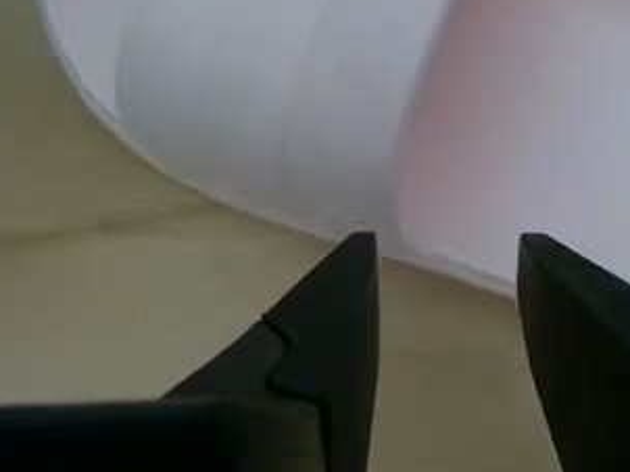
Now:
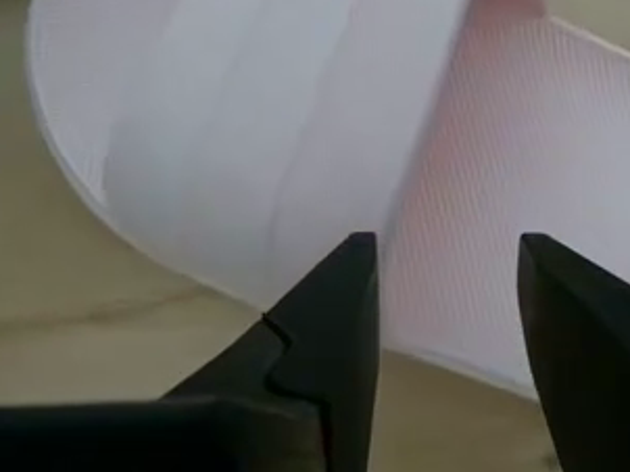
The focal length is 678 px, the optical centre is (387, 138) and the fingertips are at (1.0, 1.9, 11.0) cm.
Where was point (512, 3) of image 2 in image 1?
out of view
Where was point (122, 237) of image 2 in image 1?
[134, 151]
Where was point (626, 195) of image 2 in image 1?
out of view
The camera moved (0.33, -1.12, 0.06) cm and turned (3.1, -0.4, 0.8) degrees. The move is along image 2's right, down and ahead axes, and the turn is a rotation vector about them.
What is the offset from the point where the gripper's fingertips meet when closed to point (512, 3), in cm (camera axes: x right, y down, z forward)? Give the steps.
In image 1: out of view, so can't triangulate
Estimated depth ≈ 16.0 cm
Right of the camera = (x - centre x) · depth / focal length = (512 - 387) · 16.0 / 678 = 2.9 cm
Down from the camera = (y - centre y) · depth / focal length = (3 - 138) · 16.0 / 678 = -3.2 cm
Offset = (right, down, depth) - fingertips = (2.9, -3.2, 16.0) - (1.0, 1.9, 11.0) = (1.9, -5.1, 5.0) cm
Between the fingers? no
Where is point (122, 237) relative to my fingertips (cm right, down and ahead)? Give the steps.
In image 1: (134, 151)
Lens distortion: small
Without the rotation = (134, 151) rotated by (-3.1, 0.4, -0.8) degrees = (139, 191)
Shift in y = 191 - 237 = -46 px
Pixels from centre = 191 - 138 = 53 px
Depth = (focal length · move down - pixels from centre · move ahead) / shift = (678 · (-1.12) - 53 · 0.06) / (-46) = (-759.36 - 3.18) / (-46) = -762.54 / (-46) = 16.6 cm
Right of the camera = (x - centre x) · depth / focal length = (122 - 387) · 16.6 / 678 = -6.5 cm
Down from the camera = (y - centre y) · depth / focal length = (237 - 138) · 16.6 / 678 = 2.4 cm
Offset = (right, down, depth) - fingertips = (-6.5, 2.4, 16.6) - (1.0, 1.9, 11.0) = (-7.5, 0.5, 5.6) cm
Between the fingers? no
